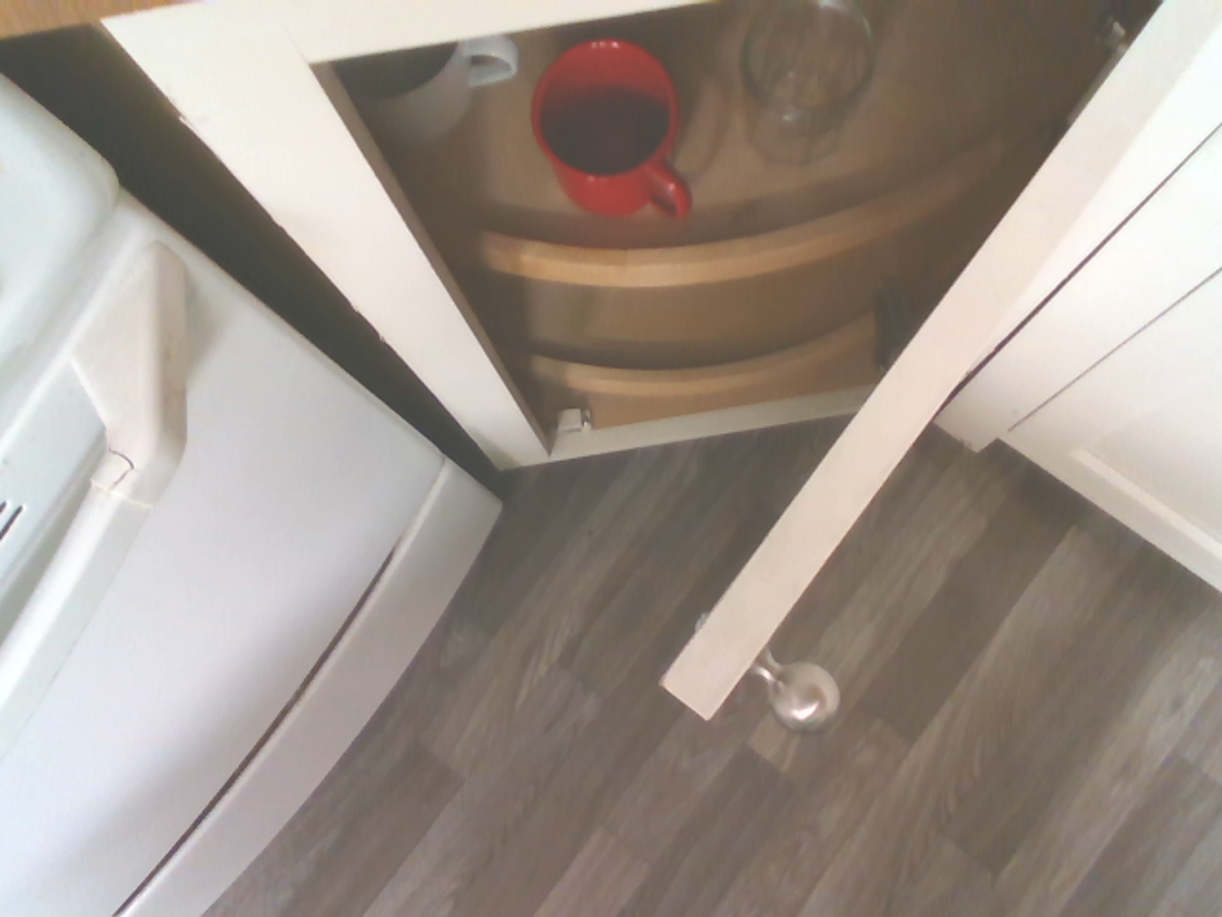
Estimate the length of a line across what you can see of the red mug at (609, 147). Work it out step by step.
Real size ≈ 10.6 cm
Opposite edges: (595, 40), (619, 215)
Apparent size = sqrt((619 - 595)^2 + (215 - 40)^2) = 177 px
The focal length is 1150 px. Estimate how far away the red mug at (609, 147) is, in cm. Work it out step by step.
Distance from the camera = focal length * real size / apparent size = 1150 * 10.6 / 177 = 68.9 cm
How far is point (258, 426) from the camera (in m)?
0.597
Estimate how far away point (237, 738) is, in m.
0.792
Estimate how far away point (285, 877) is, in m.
1.134
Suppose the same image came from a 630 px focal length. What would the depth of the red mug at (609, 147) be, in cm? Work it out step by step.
Distance from the camera = focal length * real size / apparent size = 630 * 10.6 / 177 = 37.7 cm
